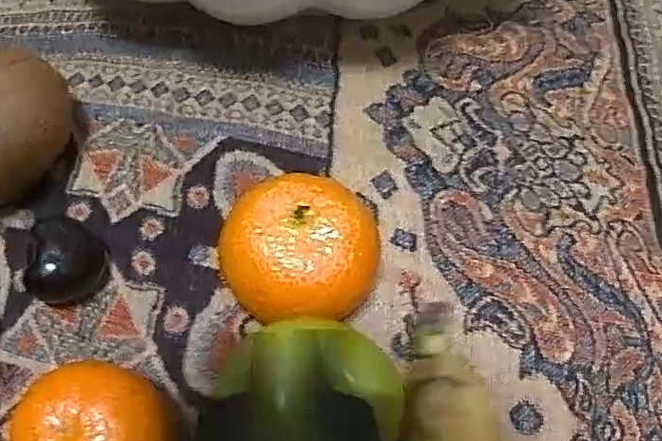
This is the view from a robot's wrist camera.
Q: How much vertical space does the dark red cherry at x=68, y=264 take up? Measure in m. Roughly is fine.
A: 0.02 m.
